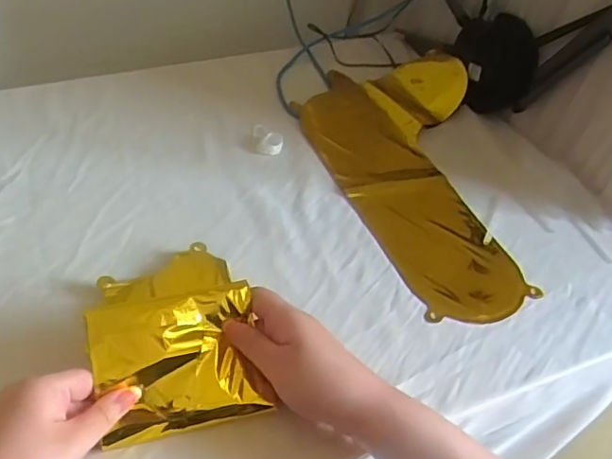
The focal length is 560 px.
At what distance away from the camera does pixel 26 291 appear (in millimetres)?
471

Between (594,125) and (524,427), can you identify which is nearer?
(524,427)

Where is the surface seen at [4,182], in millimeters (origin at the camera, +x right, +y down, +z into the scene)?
(-319, -50, 560)

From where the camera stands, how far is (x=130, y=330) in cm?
39.6

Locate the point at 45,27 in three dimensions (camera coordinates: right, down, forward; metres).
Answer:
(-0.394, -0.306, 0.814)

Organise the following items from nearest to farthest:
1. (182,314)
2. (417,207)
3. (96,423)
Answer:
(96,423) → (182,314) → (417,207)

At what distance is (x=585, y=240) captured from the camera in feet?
2.03

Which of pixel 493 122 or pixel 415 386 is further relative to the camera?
pixel 493 122

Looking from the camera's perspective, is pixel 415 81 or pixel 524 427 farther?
pixel 415 81

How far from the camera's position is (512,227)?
24.33 inches

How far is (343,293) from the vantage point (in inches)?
20.54

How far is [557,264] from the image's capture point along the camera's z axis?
1.936 ft

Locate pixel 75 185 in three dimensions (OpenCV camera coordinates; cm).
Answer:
(-24.4, -4.7, 56.9)

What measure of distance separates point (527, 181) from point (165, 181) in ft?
1.33

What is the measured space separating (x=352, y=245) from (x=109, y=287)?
0.24 meters

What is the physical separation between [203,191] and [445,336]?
0.916 feet

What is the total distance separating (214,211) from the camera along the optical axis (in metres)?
0.57

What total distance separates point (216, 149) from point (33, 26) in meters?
0.41

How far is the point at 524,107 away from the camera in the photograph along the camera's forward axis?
71.1 cm

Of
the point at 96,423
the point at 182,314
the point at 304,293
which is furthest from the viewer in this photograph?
the point at 304,293

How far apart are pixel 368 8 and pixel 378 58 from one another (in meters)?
0.17

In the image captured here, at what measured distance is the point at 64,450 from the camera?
0.33 meters

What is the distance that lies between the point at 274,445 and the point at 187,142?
1.208 ft
